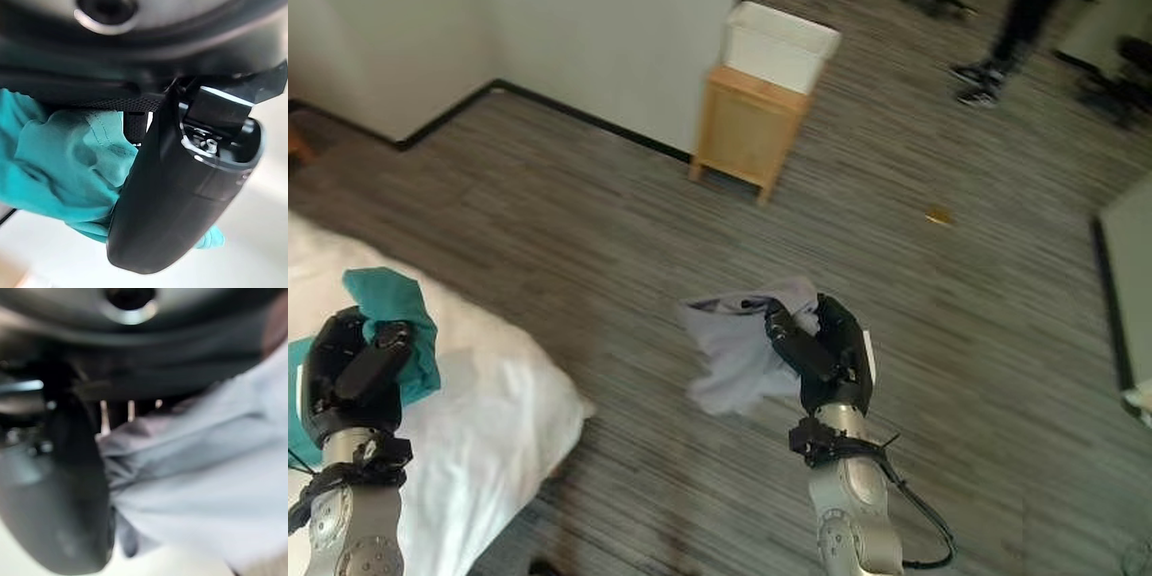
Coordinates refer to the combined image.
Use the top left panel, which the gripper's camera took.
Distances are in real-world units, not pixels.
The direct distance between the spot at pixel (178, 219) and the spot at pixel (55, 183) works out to 54 millimetres.
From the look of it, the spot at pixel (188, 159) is 61 millimetres from the camera.
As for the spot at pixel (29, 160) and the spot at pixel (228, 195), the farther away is the spot at pixel (29, 160).
